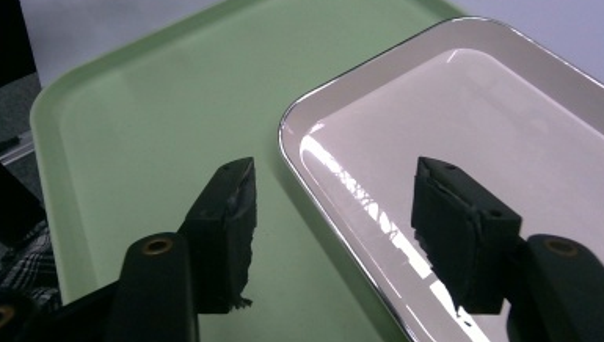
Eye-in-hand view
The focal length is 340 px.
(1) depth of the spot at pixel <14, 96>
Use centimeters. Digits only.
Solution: 135.0
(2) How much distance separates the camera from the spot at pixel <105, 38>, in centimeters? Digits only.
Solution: 26.6
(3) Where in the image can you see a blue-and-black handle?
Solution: not found
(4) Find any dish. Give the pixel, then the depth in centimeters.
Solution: <510, 134>, 17.7 cm
